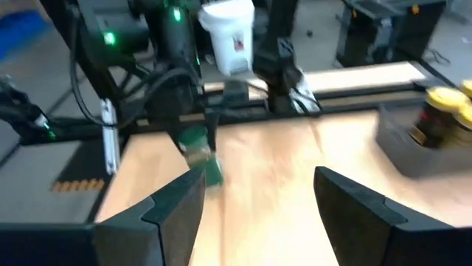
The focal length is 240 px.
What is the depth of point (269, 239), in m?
0.36
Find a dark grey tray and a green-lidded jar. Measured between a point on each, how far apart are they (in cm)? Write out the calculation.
Dark grey tray: pixel (418, 162), depth ≈ 37.1 cm
Green-lidded jar: pixel (200, 157), depth ≈ 36.4 cm
Offset across the image ≈ 33.9 cm
Depth offset = 37.1 − 36.4 = 0.7 cm
Distance = √(offset across the image² + depth offset²) = √(33.9² + 0.7²) = 33.9 cm
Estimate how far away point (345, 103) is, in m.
0.55
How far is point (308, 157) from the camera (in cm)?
46.8
